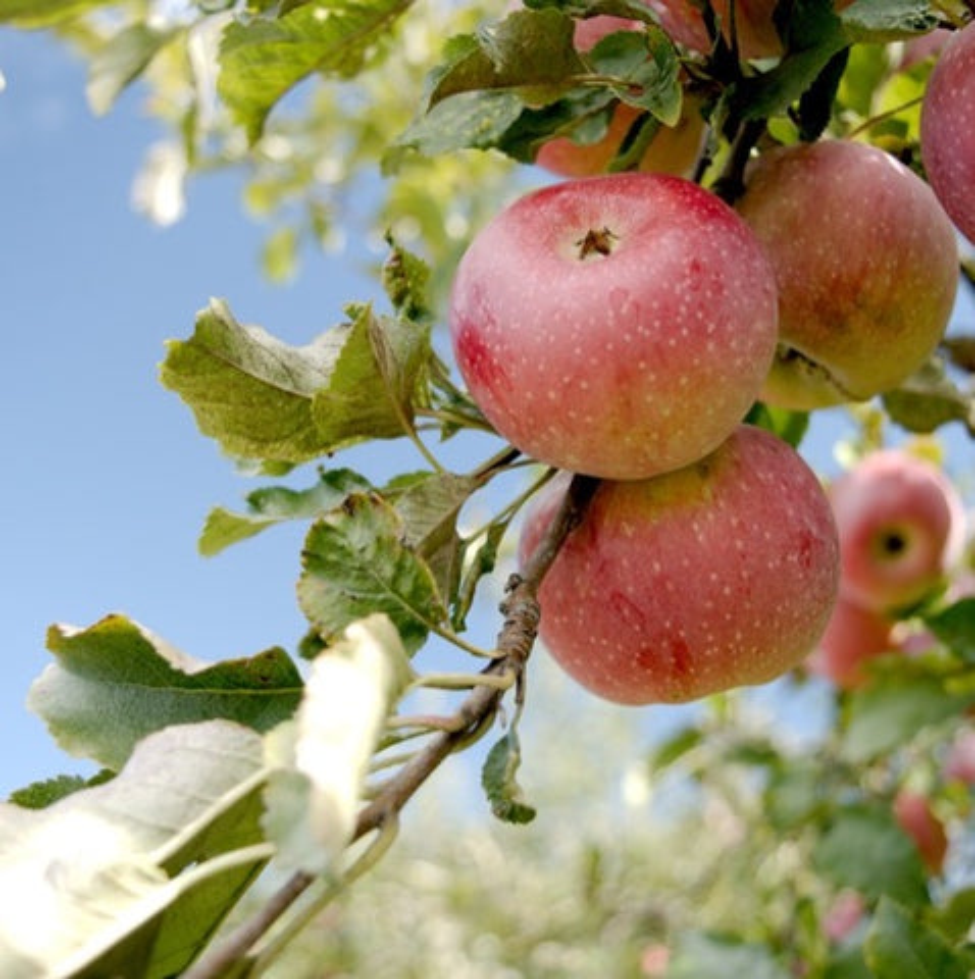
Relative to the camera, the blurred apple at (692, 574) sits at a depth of 54.1 cm.
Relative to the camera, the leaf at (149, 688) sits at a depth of 48.4 cm.
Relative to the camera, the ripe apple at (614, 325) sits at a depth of 50.0 cm.
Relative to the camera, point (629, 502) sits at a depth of 54.7 cm.
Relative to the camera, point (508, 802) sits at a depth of 46.6 cm.
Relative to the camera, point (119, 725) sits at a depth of 48.1 cm.
